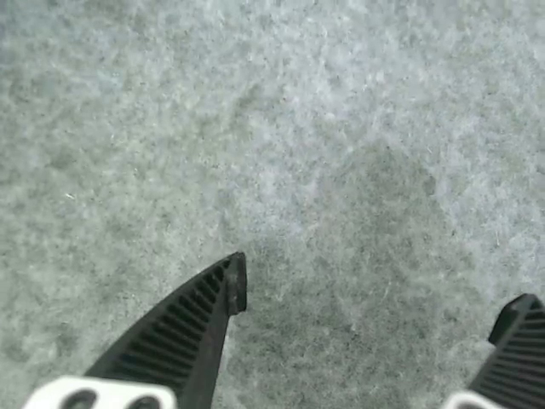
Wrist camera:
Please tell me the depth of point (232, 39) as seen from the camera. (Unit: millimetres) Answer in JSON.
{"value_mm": 161}

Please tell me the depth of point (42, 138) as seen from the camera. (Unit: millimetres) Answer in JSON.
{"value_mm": 142}

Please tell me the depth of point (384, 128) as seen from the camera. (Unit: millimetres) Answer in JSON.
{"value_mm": 171}

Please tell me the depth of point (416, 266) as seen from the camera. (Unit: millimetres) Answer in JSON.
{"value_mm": 168}

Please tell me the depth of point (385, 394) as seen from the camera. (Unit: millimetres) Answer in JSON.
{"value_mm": 159}

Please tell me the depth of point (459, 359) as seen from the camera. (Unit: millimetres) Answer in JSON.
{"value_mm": 168}

